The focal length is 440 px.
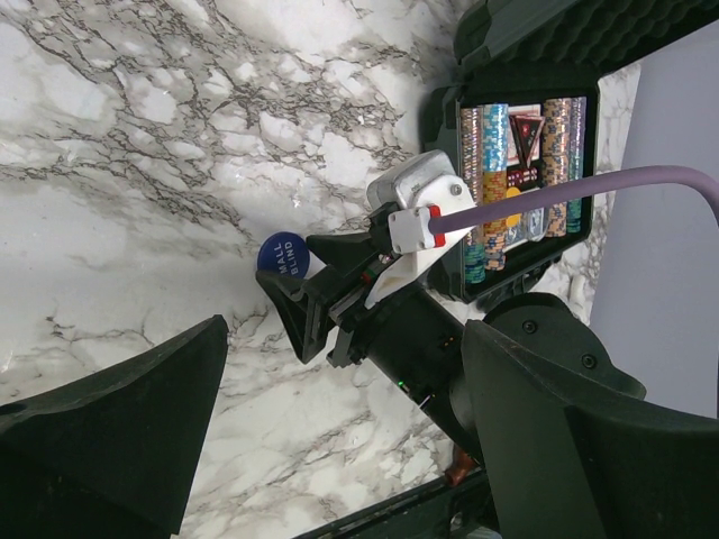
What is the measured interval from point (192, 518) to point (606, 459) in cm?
36.7

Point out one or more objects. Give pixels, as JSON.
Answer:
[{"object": "purple cable", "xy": [584, 185]}]

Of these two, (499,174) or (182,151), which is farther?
(499,174)

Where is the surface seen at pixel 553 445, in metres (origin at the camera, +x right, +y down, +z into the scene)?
(0.035, 0.031, 0.081)

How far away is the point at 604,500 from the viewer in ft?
0.211

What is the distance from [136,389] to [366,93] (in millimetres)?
352

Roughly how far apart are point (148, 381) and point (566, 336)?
0.523 feet

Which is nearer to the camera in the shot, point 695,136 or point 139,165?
point 139,165

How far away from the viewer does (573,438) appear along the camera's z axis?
0.238 ft

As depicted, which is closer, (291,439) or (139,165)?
(139,165)

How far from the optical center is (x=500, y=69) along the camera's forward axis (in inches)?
16.27

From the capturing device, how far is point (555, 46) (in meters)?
0.432

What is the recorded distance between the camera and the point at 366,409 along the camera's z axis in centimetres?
45.9

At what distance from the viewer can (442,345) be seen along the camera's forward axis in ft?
0.821

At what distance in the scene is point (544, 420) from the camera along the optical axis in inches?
3.32

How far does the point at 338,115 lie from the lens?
370 mm

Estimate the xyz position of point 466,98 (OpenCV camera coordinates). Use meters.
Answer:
(0.096, -0.163, 0.405)

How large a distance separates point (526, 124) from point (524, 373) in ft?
1.582
